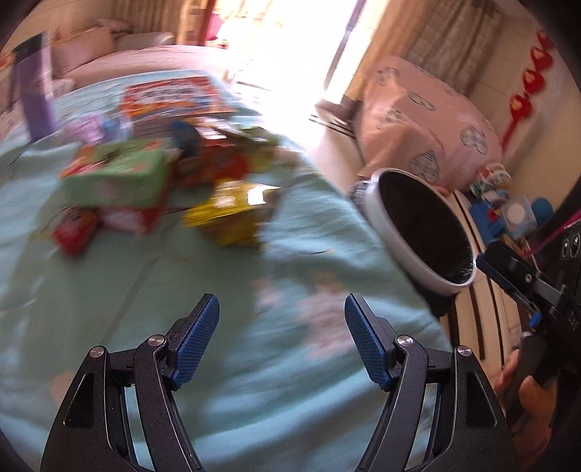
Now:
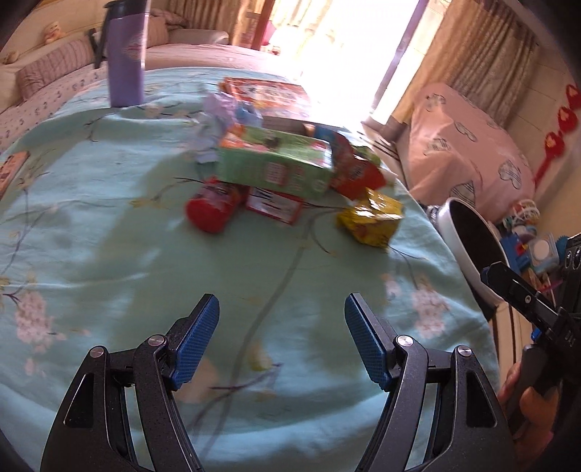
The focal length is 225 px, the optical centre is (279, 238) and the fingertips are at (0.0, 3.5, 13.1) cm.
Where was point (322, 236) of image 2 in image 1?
[178, 244]
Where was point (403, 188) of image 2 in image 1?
[310, 167]
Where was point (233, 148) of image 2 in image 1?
[69, 176]
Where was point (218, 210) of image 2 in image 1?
[70, 236]
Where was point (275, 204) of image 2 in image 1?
[125, 218]
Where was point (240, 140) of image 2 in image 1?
[81, 164]
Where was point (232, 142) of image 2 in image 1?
[71, 169]
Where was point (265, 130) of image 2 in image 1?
[112, 144]
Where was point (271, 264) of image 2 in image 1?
[119, 282]
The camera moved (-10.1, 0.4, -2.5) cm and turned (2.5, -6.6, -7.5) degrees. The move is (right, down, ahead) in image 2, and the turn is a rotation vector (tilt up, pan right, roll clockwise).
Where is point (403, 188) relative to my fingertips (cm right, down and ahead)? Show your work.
Same point in image 1: (310, 167)
Lens distortion: too large to triangulate
Depth by eye ≈ 28.3 cm
Right of the camera ≈ 17.9 cm
Down from the camera ≈ -7.1 cm
From the fingertips = (right, down, depth) − fingertips = (17.9, -7.1, 28.3) − (0.0, 3.5, 13.1) = (17.9, -10.6, 15.2) cm
Between the fingers? no
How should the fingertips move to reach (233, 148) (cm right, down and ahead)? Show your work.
Same point in image 1: (69, 176)
Lens distortion: too large to triangulate
Depth by eye ≈ 14.9 cm
Right of the camera ≈ -3.3 cm
Down from the camera ≈ -6.4 cm
From the fingertips = (right, down, depth) − fingertips = (-3.3, -6.4, 14.9) − (0.0, 3.5, 13.1) = (-3.3, -9.9, 1.8) cm
Between the fingers? no
